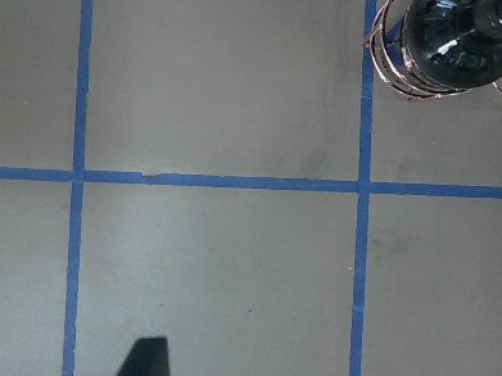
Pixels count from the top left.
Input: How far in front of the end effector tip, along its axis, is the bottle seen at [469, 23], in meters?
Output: about 0.157 meters
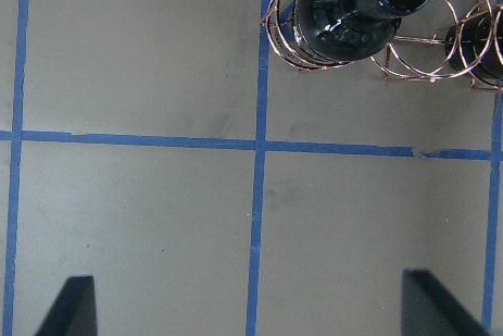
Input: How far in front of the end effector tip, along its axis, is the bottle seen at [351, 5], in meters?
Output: about 0.155 meters
